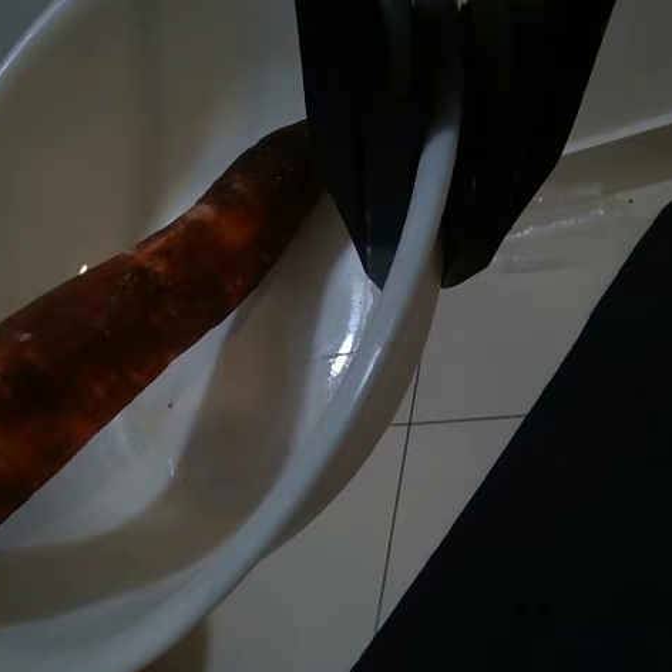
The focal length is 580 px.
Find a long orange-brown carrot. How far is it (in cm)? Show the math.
Pixel: (10, 406)
Edges: (55, 290), (142, 390)
Span in the image = √((142 - 55)² + (390 - 290)²) = 133 px
Actual span ≈ 2.3 cm
Distance = focal length × actual span / span in the image = 580 × 2.3 / 133 = 10.0 cm
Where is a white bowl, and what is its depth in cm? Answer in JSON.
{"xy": [124, 103], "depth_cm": 15.1}
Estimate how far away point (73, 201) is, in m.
0.159
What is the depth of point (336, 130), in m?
0.070
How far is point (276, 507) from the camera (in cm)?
6.6
